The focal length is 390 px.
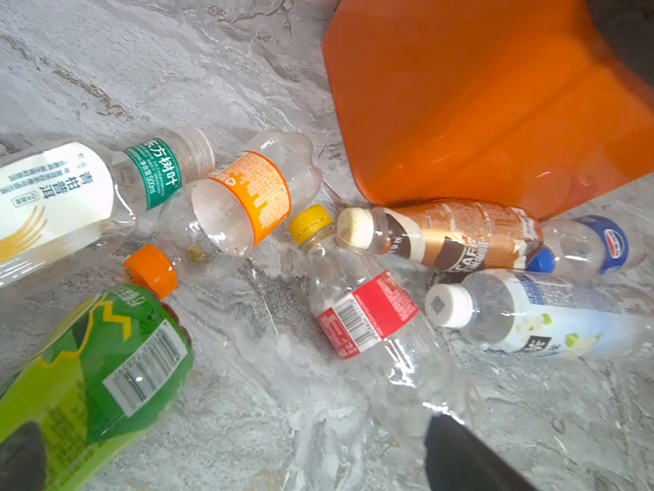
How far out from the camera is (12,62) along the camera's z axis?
246 mm

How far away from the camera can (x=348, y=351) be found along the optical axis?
262 mm

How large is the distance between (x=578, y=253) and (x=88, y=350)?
1.387ft

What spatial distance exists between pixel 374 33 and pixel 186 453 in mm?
350

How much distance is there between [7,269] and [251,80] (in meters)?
0.281

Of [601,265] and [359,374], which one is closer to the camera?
[359,374]

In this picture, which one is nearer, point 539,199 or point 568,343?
point 568,343

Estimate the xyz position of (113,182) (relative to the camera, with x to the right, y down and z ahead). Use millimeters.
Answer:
(-121, -33, 198)

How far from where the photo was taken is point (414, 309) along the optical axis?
10.64 inches

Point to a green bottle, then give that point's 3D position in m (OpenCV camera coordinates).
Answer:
(77,388), at (-0.104, 0.056, 0.146)

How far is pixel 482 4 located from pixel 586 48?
0.063 meters

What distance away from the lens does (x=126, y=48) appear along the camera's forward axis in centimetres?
30.8

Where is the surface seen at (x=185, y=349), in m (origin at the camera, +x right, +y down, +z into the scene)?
(-0.070, 0.048, 0.184)

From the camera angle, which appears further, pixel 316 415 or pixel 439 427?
pixel 316 415

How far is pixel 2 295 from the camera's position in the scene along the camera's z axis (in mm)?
191

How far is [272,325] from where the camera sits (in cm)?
27.7

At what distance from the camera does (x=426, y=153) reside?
325 mm

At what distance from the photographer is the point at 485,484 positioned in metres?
0.084
